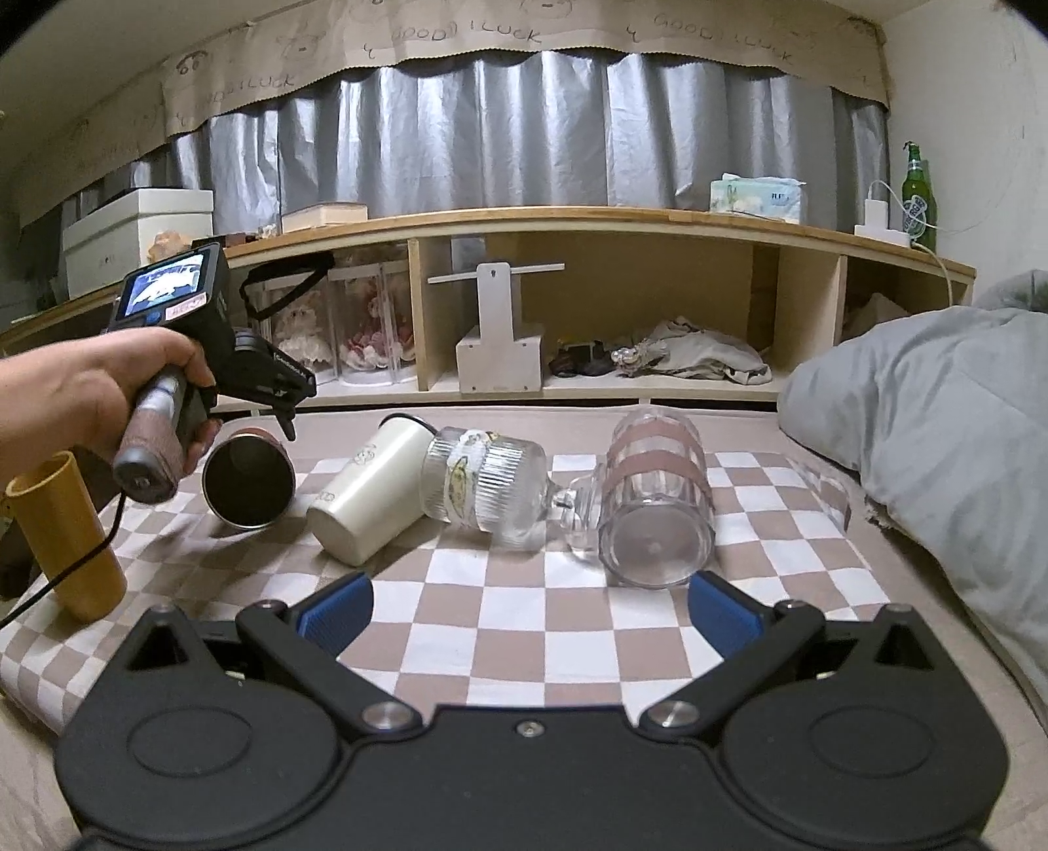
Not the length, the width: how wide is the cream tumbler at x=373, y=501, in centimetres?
Somewhere near 6.6 centimetres.
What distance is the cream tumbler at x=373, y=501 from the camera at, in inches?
Estimated at 12.9 inches.
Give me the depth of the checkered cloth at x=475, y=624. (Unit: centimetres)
I'd say 28.5 centimetres.
